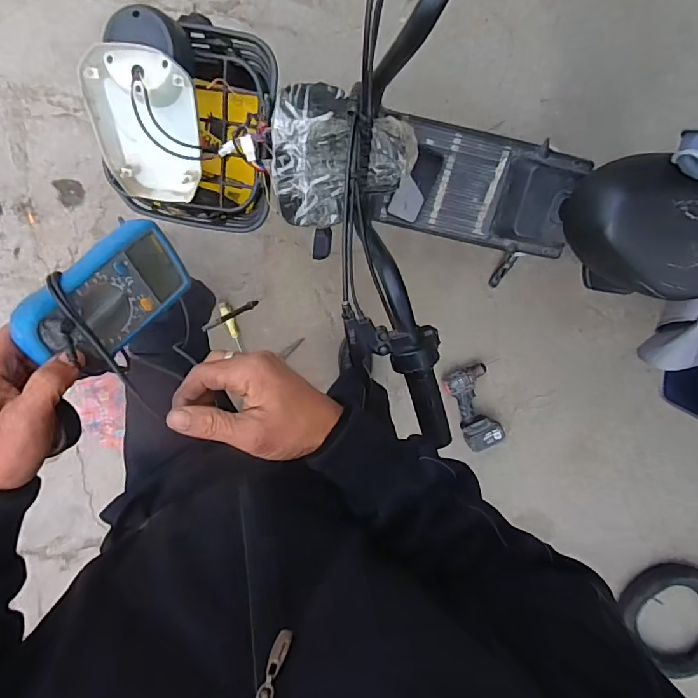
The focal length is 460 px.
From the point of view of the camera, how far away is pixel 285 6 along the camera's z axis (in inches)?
49.73

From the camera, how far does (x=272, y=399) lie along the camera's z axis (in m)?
0.34

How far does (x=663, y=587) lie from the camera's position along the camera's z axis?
141.5cm

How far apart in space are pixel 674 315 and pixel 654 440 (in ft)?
2.69

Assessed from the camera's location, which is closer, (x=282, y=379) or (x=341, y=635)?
(x=341, y=635)

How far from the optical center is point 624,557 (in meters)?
1.40

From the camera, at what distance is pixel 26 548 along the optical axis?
1.38 m

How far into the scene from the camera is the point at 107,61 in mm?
678

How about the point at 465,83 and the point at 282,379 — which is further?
the point at 465,83

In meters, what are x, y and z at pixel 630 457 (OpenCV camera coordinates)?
(0.857, 0.329, 1.395)

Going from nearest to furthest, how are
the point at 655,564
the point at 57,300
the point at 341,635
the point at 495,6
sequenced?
the point at 341,635, the point at 57,300, the point at 495,6, the point at 655,564

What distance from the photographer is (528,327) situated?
1.40 m

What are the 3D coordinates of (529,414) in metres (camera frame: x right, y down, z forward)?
(0.566, 0.206, 1.436)

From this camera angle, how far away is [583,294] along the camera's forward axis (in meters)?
1.41

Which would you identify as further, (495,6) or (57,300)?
(495,6)

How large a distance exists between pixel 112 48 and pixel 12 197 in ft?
2.83

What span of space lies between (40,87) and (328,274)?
0.95 m

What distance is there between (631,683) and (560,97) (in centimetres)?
144.3

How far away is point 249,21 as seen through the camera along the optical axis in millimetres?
1268

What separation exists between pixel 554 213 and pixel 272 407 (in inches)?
36.49

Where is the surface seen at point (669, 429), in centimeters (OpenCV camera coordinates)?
(100.8, 25.3, 144.2)

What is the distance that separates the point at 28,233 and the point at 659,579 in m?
2.15

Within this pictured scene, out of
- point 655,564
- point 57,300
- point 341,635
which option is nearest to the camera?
point 341,635
